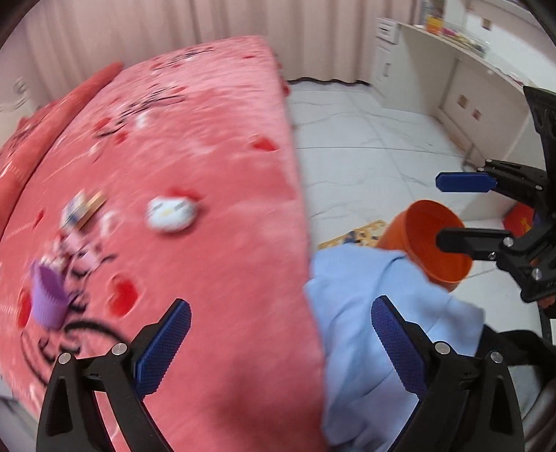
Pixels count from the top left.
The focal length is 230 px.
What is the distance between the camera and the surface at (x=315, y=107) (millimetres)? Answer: 1370mm
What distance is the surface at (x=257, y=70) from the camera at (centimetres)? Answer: 56.0cm
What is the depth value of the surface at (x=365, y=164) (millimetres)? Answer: 1048mm
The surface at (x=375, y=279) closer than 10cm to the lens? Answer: no
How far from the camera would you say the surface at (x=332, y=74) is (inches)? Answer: 61.3in
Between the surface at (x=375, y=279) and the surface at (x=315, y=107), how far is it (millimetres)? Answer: 1448mm
